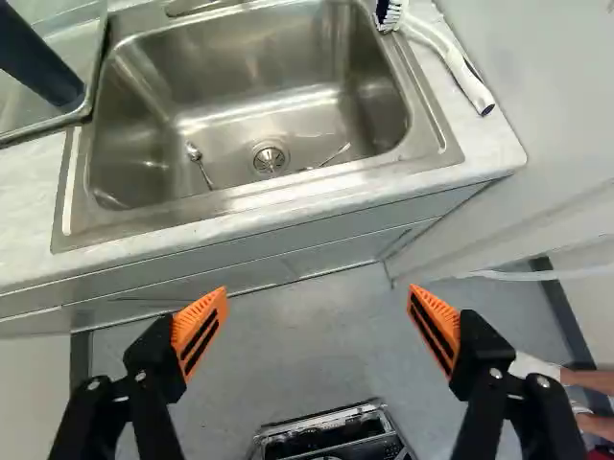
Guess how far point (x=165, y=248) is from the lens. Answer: 332 millimetres
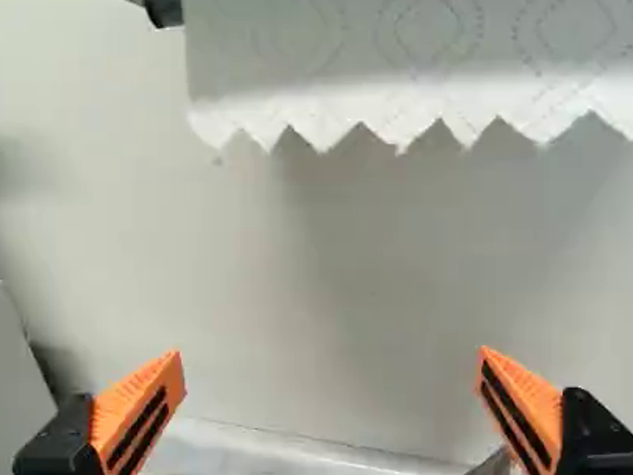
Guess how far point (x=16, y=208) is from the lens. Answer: 446 millimetres
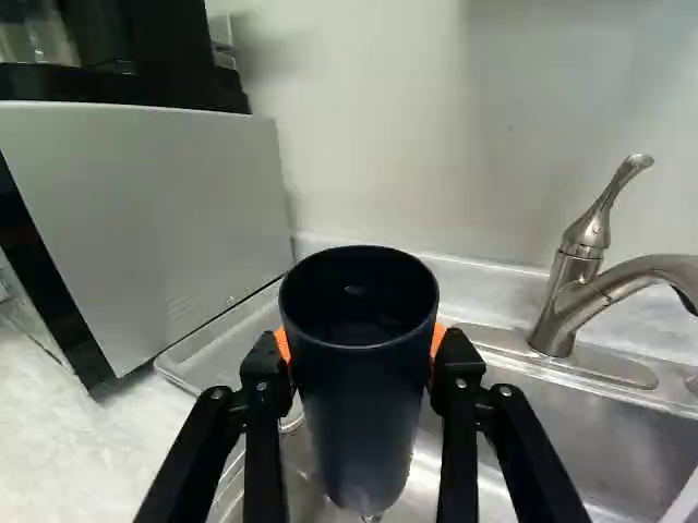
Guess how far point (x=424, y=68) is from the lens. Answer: 397 millimetres
